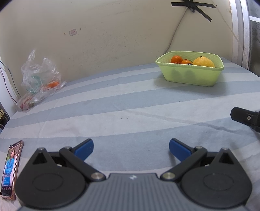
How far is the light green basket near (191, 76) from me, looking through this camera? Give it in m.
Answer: 0.246 m
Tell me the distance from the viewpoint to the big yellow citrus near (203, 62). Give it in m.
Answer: 0.231 m
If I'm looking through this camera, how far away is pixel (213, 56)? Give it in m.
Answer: 0.294 m
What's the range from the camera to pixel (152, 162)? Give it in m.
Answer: 0.143 m
